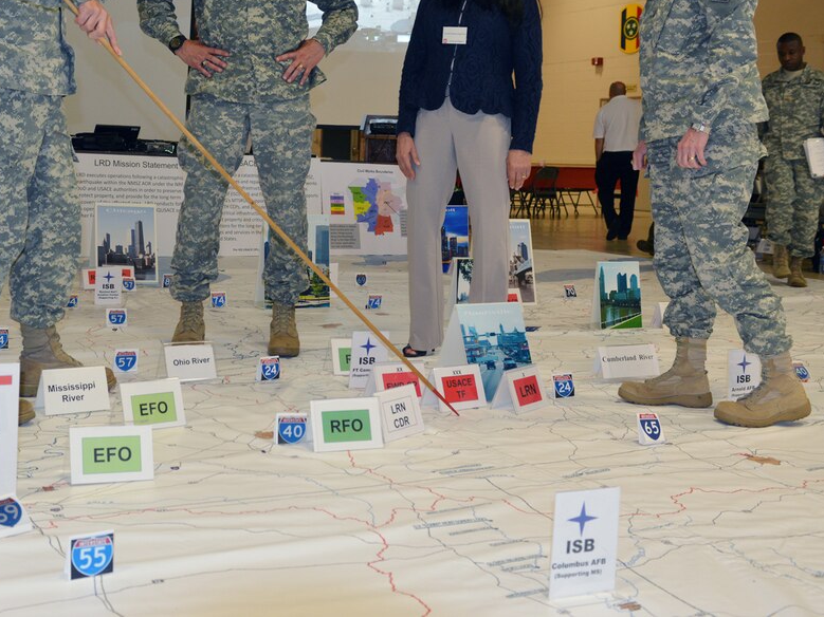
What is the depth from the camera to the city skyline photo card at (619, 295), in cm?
376.6
